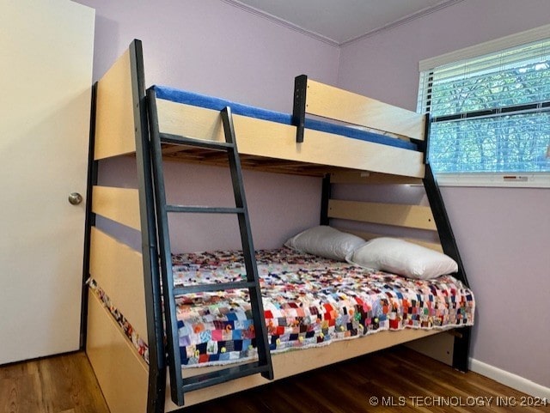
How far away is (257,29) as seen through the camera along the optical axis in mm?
2904

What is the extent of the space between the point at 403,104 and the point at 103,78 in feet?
6.90

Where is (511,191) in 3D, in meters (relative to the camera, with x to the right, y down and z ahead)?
(1.40, -0.09, 2.18)

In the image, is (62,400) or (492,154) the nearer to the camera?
(62,400)

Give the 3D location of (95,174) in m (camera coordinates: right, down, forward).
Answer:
(-1.09, -0.19, 2.23)

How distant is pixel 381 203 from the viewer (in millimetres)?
2906

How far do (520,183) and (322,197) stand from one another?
157 cm

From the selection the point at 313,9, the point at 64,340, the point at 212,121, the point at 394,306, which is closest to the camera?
the point at 212,121

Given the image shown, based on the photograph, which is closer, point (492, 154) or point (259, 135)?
point (259, 135)

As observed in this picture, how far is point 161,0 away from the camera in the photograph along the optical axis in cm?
247

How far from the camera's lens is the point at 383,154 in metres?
2.17

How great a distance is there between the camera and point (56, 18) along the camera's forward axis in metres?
2.06

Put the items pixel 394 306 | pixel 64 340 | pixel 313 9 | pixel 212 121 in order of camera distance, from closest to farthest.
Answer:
pixel 212 121
pixel 394 306
pixel 64 340
pixel 313 9

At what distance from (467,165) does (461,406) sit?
1442 mm

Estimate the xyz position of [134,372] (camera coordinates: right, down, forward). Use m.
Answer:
(-0.51, 0.60, 1.33)

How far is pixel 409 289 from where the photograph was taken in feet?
6.44

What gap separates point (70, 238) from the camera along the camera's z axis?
2162 mm

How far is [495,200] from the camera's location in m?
2.24

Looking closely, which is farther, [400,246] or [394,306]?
[400,246]

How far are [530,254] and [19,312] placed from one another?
2.90m

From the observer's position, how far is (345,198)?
3.25m

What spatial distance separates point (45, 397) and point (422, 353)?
88.8 inches

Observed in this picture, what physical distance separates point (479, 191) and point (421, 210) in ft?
1.26
